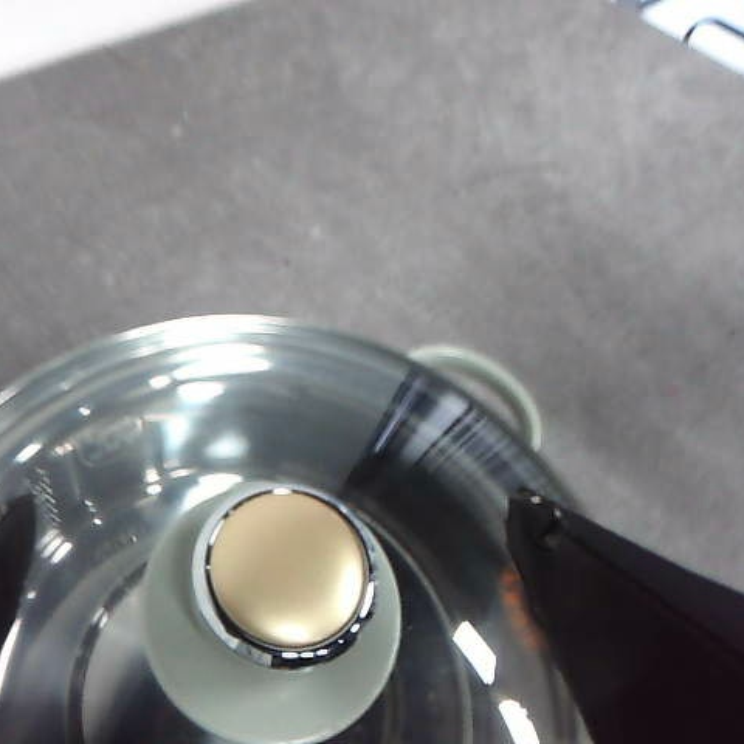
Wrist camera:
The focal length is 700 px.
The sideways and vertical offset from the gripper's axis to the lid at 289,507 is 0.1 inches right and 1.1 inches down.
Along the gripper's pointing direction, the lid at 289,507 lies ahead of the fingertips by 1.9 inches.
